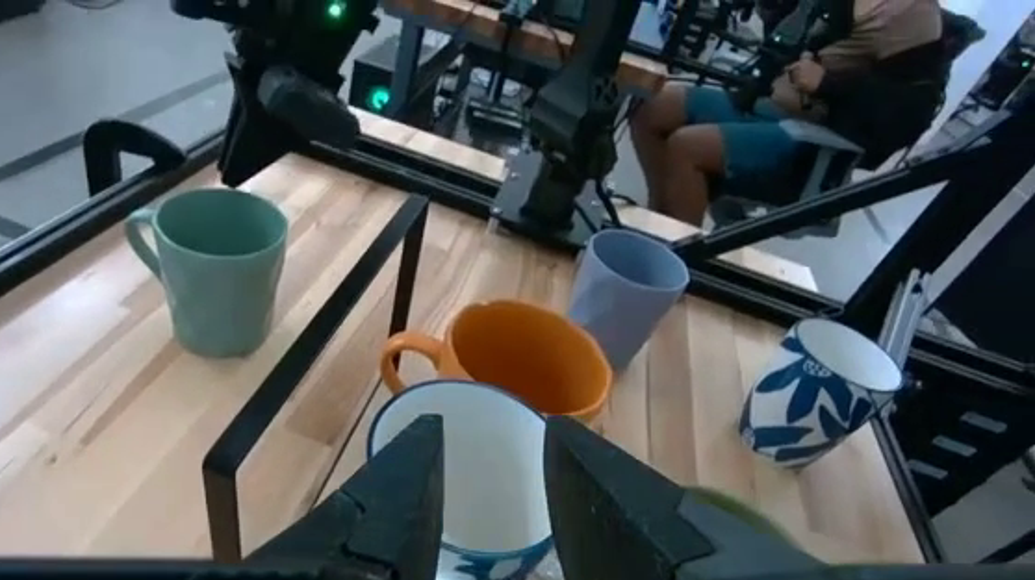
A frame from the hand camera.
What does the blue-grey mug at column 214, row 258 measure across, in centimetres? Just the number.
8.4
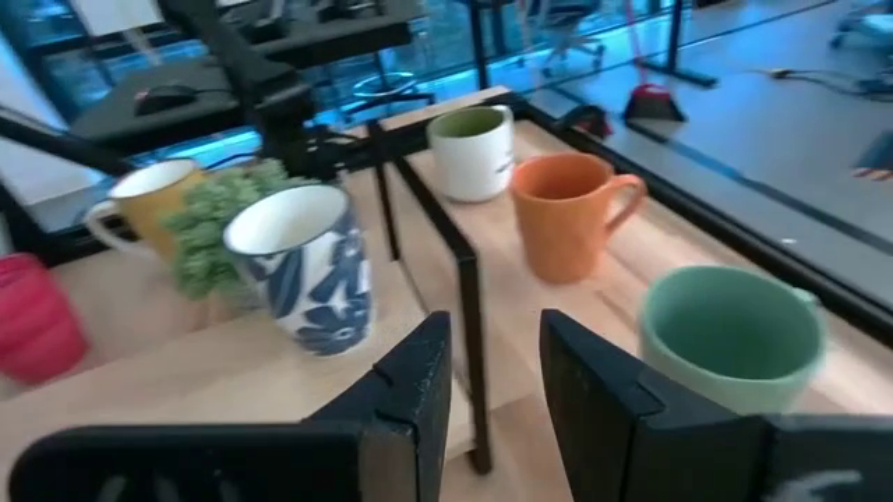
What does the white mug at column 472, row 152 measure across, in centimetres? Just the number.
9.3
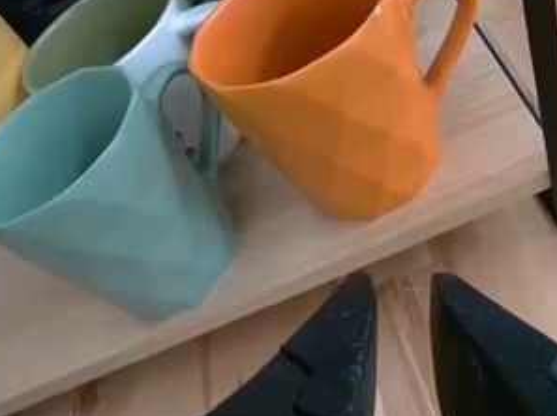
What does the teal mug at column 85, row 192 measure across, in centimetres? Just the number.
11.4
